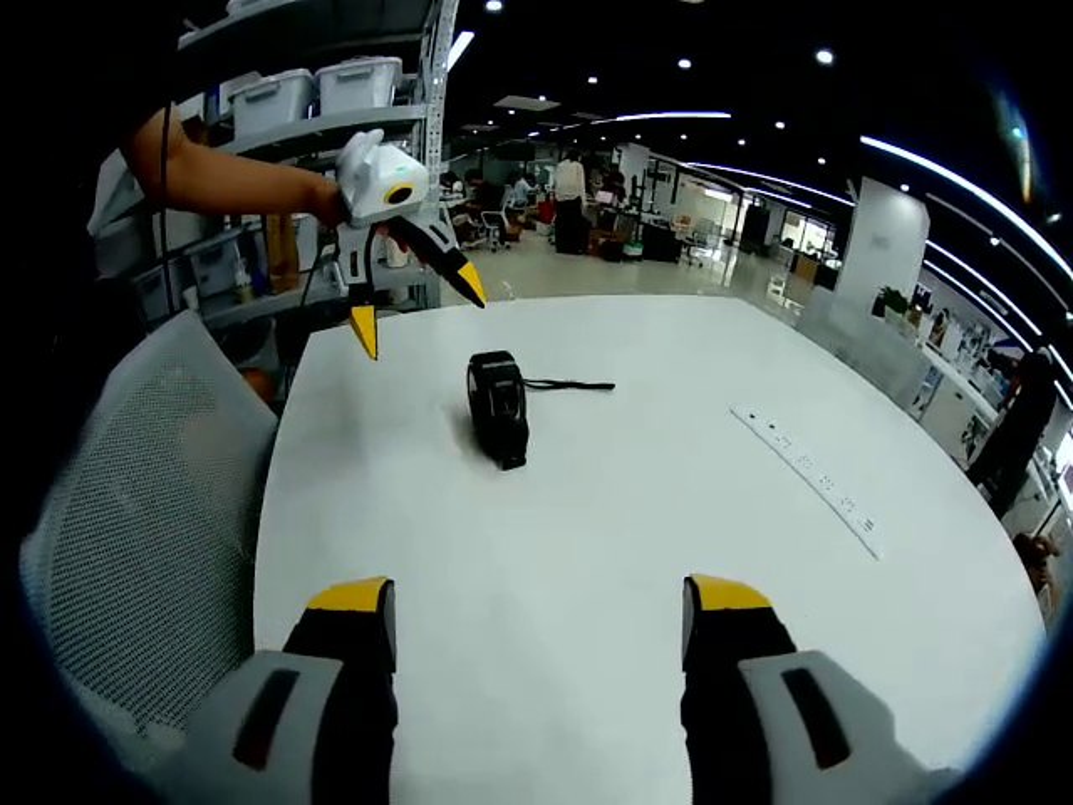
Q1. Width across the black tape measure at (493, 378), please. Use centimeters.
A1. 5.2

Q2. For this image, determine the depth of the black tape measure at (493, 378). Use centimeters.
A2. 31.8

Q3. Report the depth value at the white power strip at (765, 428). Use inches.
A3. 16.4

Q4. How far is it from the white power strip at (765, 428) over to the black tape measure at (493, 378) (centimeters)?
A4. 36.8

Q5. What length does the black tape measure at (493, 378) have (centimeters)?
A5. 10.9

